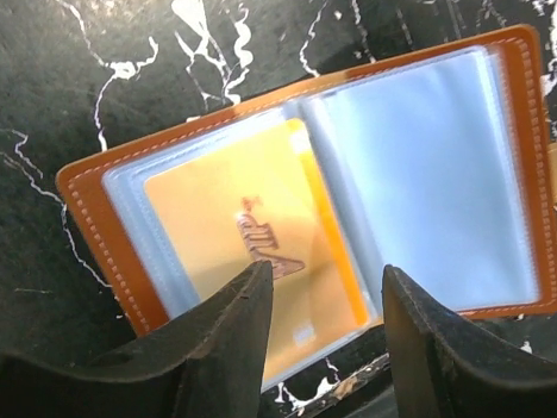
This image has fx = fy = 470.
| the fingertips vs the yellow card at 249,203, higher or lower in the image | lower |
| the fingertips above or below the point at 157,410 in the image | above |
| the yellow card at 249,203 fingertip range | 3.5 cm |
